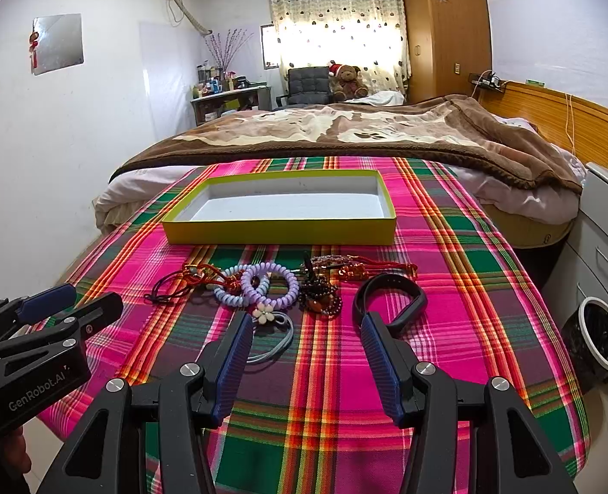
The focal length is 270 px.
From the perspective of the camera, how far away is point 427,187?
39.3cm

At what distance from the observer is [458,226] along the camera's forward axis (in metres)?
0.296

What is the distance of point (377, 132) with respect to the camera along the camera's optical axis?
104.4cm

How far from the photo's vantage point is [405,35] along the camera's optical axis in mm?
1857

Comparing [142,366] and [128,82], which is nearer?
[142,366]

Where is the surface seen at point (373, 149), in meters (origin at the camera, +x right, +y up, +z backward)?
(0.178, 0.251, -0.636)

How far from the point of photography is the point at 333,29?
2012 millimetres

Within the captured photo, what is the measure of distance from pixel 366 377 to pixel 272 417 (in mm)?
67

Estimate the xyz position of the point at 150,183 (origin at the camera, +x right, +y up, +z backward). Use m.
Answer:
(-0.465, 0.193, -0.691)

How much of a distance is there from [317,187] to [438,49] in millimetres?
2027

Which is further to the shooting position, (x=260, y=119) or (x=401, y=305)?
(x=260, y=119)

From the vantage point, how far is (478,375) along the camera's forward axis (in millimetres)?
142

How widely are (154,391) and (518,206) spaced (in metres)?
0.851

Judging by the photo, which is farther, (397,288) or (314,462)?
(397,288)

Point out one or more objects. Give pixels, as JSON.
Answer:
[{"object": "purple coil tie", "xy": [270, 287]}, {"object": "black band", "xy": [391, 302]}, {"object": "flower hair tie", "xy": [270, 328]}]

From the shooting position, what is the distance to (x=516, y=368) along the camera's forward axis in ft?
0.447

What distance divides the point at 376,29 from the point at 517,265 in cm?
284.5

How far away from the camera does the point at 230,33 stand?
2083mm
